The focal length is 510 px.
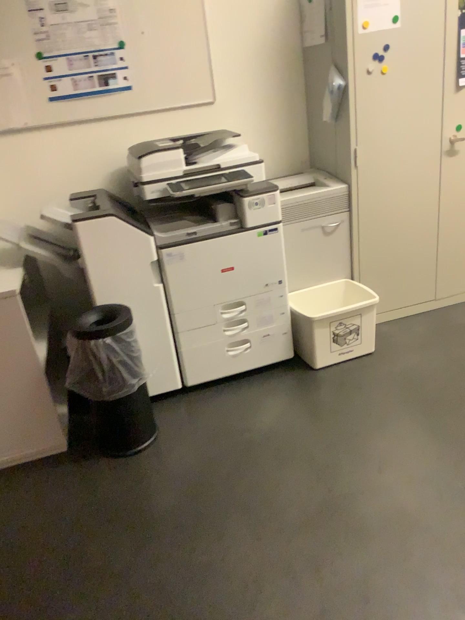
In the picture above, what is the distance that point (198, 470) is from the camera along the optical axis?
6.63 feet

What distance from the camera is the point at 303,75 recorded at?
106 inches

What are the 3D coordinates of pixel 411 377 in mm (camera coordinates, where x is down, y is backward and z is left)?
(350, -2402, -846)

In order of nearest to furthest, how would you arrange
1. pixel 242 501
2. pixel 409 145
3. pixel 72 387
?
pixel 242 501, pixel 72 387, pixel 409 145

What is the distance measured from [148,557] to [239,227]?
53.2 inches

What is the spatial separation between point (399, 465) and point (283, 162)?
1.78 meters

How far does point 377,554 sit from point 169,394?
1.23 meters

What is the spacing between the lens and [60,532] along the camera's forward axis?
5.97ft

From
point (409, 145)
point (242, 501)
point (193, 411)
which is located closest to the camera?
point (242, 501)

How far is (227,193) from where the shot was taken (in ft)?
7.55

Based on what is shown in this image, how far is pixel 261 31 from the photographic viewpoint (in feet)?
8.71

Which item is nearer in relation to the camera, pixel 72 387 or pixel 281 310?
pixel 72 387

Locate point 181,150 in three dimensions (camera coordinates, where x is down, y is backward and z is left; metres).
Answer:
(-0.69, -2.32, 0.23)

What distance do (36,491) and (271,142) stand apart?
2110mm

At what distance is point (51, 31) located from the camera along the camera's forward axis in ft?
7.79

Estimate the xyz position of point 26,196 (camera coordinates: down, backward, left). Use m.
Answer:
(-0.55, -2.63, 1.05)

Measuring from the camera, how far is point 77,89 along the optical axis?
2.50 meters

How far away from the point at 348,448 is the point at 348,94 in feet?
5.20

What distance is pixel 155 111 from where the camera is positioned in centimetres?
264

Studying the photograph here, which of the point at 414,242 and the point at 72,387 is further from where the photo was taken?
the point at 414,242

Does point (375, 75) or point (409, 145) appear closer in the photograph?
point (375, 75)

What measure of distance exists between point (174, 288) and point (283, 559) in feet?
3.89

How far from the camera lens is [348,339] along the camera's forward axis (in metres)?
2.57
